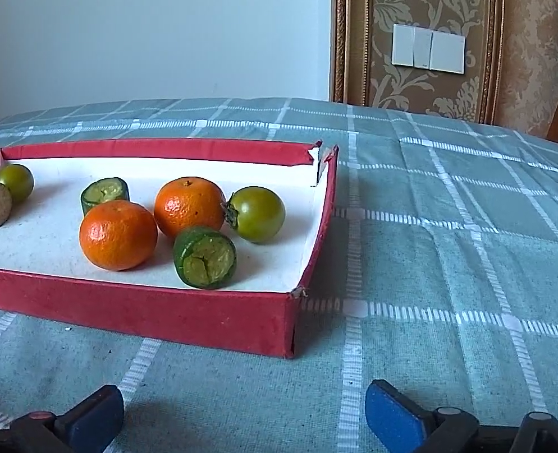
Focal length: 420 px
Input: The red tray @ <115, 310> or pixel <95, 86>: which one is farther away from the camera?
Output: Pixel <95, 86>
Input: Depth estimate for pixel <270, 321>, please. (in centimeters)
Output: Approx. 16.0 centimeters
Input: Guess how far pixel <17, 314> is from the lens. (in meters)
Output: Approx. 0.188 meters
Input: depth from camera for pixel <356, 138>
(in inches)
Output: Approx. 18.0 inches
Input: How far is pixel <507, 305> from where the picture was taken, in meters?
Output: Approx. 0.207 meters
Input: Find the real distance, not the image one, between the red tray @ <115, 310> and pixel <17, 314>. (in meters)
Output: Approx. 0.070 meters
